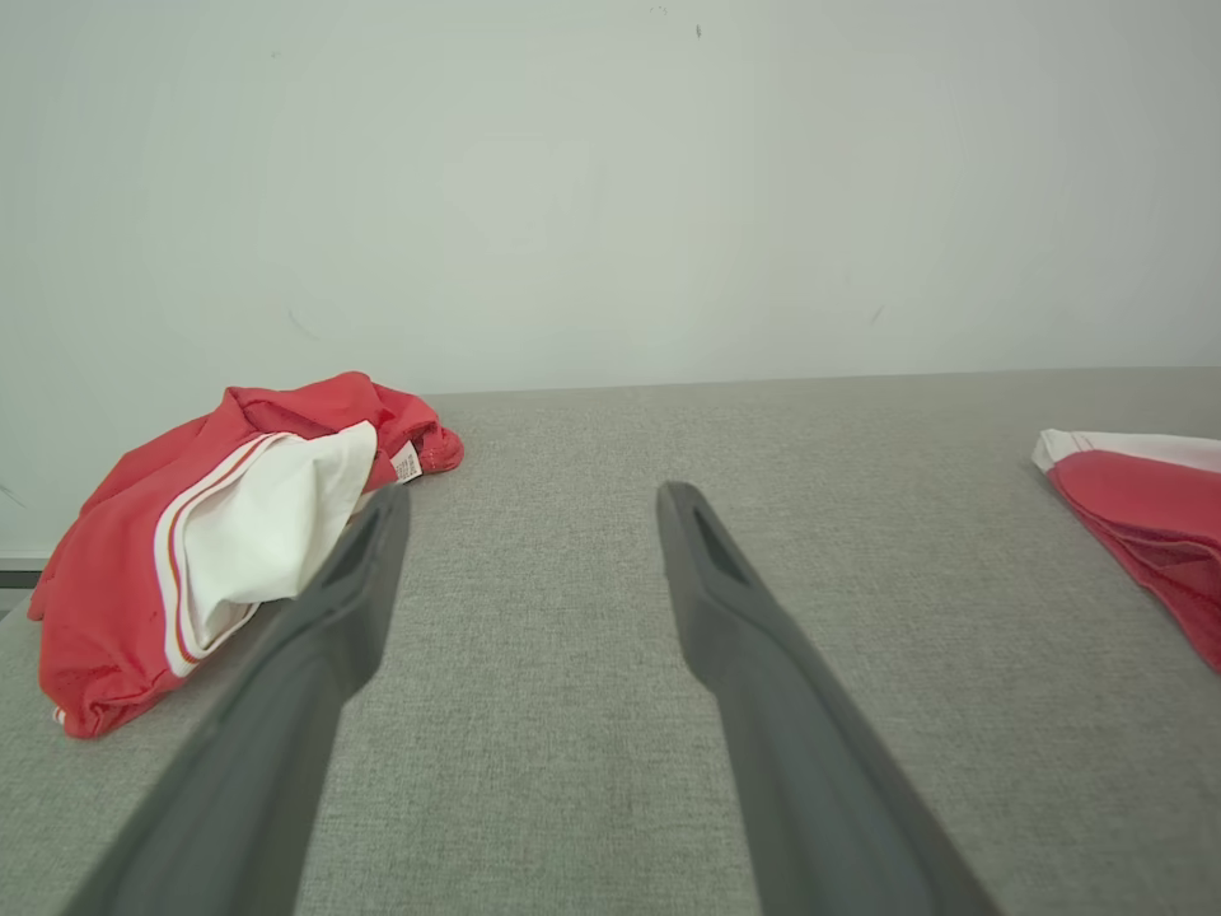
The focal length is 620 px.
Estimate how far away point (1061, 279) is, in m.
0.566
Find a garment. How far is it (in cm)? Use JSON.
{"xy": [205, 529], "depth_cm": 27.0}
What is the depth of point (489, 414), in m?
0.447
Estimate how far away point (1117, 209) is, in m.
0.533
